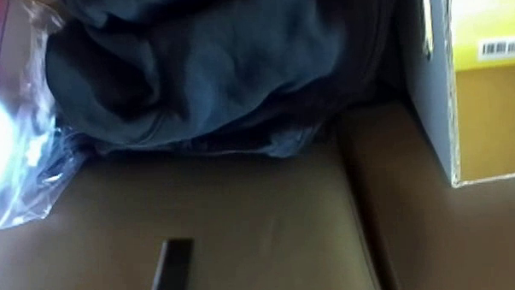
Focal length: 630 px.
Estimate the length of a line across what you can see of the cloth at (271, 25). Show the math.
Physical span: about 34.9 cm
Endpoints: (64, 25), (389, 25)
Span in pixels = 389 - 64 = 325 px
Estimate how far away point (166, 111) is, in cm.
64.6
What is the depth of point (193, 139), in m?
0.706
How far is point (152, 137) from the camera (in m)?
0.670
